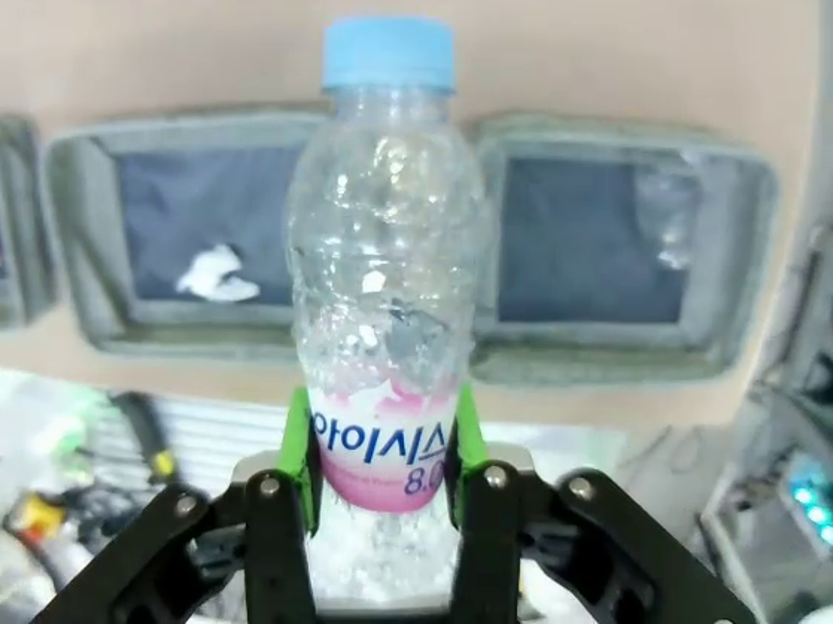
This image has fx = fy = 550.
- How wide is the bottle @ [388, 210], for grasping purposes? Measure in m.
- 0.041 metres.
